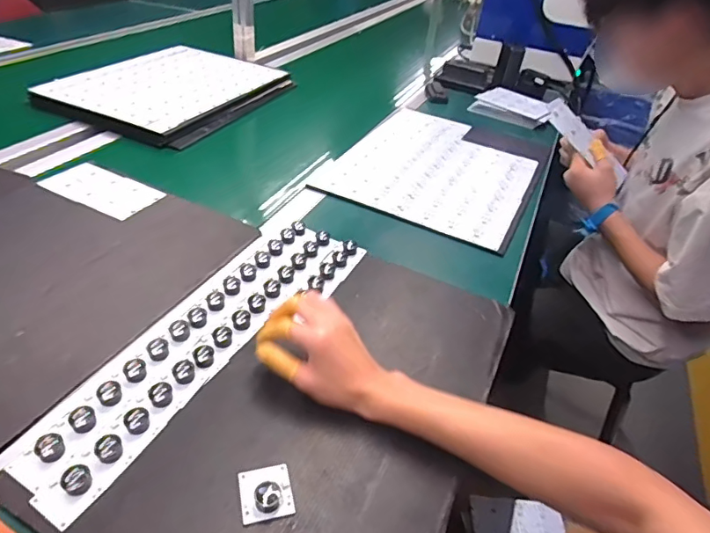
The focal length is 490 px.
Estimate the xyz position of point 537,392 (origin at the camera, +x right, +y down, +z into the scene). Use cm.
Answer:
(49.9, 34.5, 135.4)

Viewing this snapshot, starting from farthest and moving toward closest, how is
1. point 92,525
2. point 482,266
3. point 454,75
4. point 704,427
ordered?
point 704,427 > point 454,75 > point 482,266 > point 92,525

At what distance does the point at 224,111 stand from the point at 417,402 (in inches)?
32.51

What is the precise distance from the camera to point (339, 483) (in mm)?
453

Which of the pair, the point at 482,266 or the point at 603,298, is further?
the point at 603,298

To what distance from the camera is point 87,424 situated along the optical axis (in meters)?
0.46

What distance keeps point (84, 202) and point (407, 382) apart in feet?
1.86

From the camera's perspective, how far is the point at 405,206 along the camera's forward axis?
84.0 cm

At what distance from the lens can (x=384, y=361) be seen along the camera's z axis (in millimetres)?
579

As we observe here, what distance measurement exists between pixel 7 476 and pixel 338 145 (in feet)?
4.50

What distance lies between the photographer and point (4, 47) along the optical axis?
1271 millimetres

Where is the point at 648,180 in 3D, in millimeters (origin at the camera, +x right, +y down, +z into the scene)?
(487, -143, 813)

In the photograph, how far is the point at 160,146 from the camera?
93.9 centimetres

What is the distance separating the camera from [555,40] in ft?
4.68

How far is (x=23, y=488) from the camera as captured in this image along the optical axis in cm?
41.9

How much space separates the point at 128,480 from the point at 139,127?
27.93 inches

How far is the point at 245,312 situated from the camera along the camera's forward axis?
58.8 cm

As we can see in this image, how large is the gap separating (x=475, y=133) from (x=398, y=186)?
336 millimetres

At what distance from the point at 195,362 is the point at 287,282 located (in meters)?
0.17

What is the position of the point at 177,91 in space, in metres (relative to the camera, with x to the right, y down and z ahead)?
(-0.394, -0.387, 1.072)

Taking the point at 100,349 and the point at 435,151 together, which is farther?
the point at 435,151

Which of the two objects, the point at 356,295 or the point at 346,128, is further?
the point at 346,128

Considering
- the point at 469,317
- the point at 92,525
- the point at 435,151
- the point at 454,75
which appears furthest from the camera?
the point at 454,75
